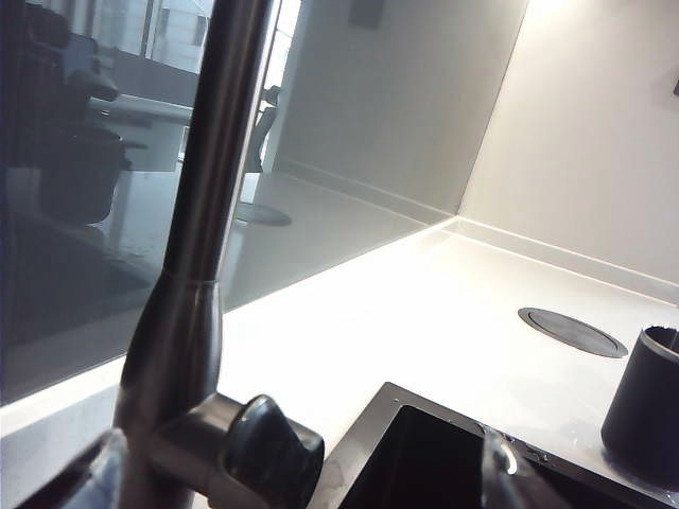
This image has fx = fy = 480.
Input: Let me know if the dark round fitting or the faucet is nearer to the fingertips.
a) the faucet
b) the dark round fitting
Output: a)
